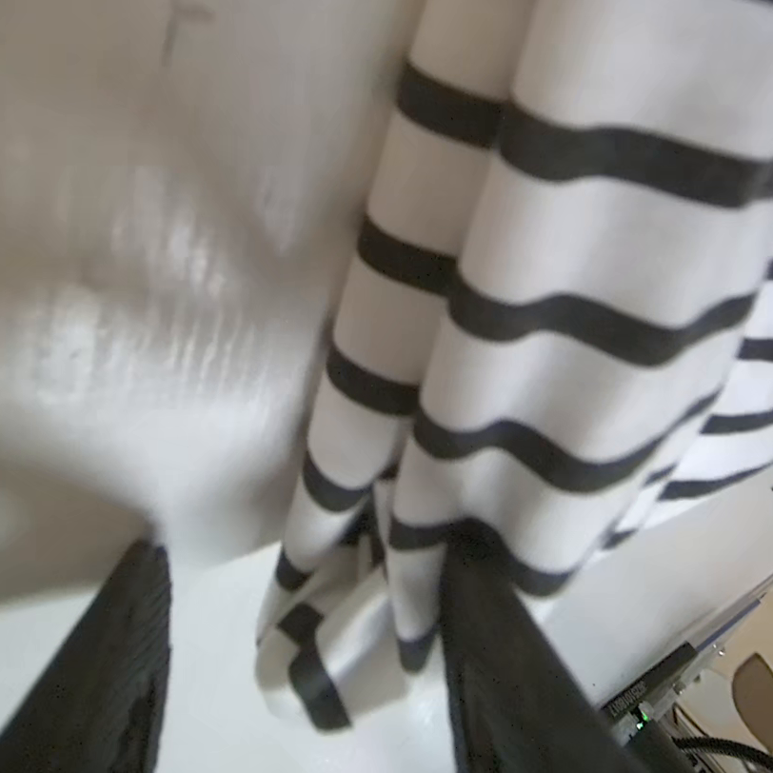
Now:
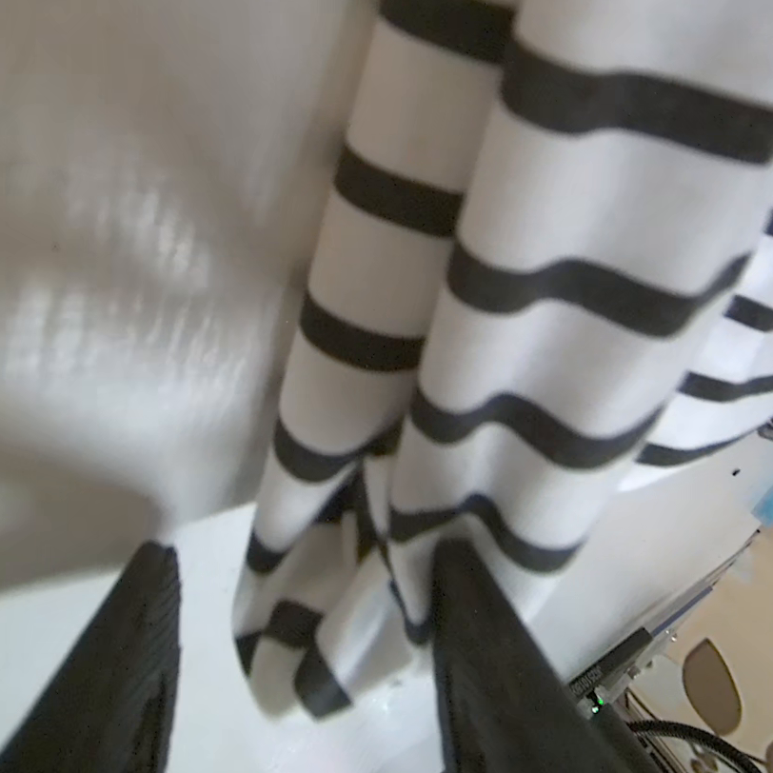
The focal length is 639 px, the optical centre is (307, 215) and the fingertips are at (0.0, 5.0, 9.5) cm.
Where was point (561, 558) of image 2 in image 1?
[559, 581]
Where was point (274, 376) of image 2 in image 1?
[303, 419]
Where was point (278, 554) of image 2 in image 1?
[304, 574]
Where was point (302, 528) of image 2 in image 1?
[324, 550]
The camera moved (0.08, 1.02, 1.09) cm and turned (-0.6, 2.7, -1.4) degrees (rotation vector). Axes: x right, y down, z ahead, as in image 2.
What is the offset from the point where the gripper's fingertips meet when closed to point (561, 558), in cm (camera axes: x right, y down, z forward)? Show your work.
Same point in image 1: (559, 581)
Lens distortion: small, but non-square pixels can throw off triangulation
Estimated depth: about 8.6 cm
Right of the camera: about 3.4 cm
Down from the camera: about 4.3 cm
Offset = (right, down, depth) - fingertips = (3.4, 4.3, 8.6) - (0.0, 5.0, 9.5) = (3.4, -0.7, -0.9) cm
Is that point where the fingertips would close? maybe
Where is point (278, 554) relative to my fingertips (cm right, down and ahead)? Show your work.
Same point in image 1: (304, 574)
Lens distortion: small, but non-square pixels can throw off triangulation
Estimated depth: about 9.3 cm
Right of the camera: about -0.4 cm
Down from the camera: about 4.6 cm
Offset = (right, down, depth) - fingertips = (-0.4, 4.6, 9.3) - (0.0, 5.0, 9.5) = (-0.4, -0.4, -0.2) cm
Is that point where the fingertips would close? yes
